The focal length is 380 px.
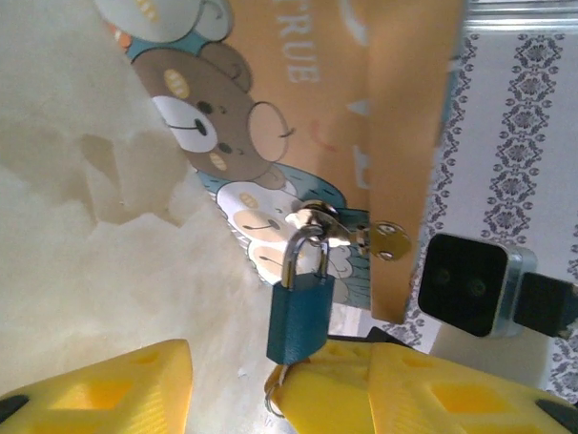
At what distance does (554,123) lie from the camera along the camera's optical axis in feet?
2.138

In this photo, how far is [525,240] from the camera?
646mm

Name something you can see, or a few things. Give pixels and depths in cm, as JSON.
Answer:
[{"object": "padlock", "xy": [302, 320], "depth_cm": 11.7}, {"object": "orange-sided picture box", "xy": [407, 105], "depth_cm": 7.2}]

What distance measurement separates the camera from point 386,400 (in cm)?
8.0

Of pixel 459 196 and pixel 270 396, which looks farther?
pixel 459 196

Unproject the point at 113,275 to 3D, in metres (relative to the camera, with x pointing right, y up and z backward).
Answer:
(-0.047, -0.015, -0.097)

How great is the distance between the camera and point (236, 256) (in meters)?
0.163

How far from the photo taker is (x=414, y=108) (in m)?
0.072

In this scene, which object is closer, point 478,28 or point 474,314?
point 474,314

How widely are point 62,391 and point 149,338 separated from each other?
0.052 metres

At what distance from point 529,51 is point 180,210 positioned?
0.780 meters

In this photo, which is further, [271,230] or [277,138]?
[271,230]

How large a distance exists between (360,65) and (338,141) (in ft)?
0.072

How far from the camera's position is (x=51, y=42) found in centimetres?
7.2

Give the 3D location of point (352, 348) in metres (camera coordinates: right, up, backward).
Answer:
(0.026, -0.055, -0.156)

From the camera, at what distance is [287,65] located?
2.99 inches

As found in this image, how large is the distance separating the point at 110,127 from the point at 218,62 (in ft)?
0.101

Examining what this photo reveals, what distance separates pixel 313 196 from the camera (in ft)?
0.368
